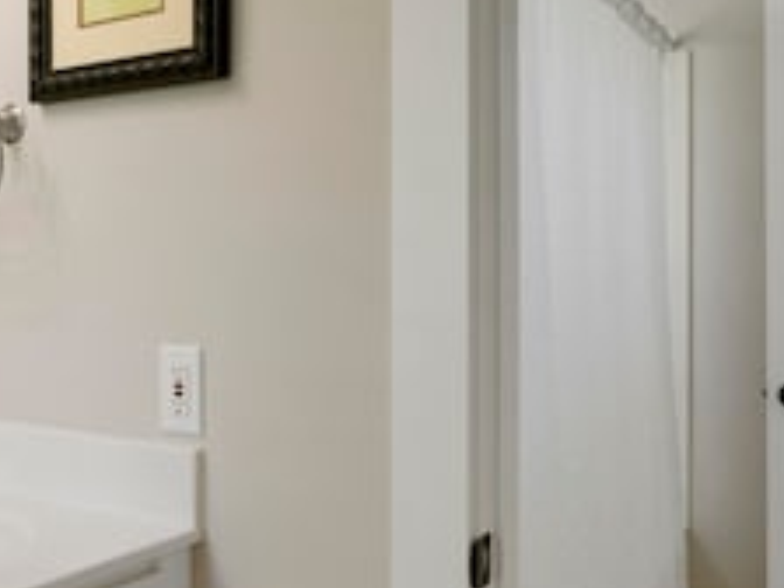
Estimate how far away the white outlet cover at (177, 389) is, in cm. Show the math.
Edges: (180, 343), (180, 435)
Physical size ≈ 12.2 cm
Apparent size = 435 - 343 = 92 px
Focal length ≈ 910 px
Distance = focal length × physical size / apparent size = 910 × 12.2 / 92 = 120.7 cm
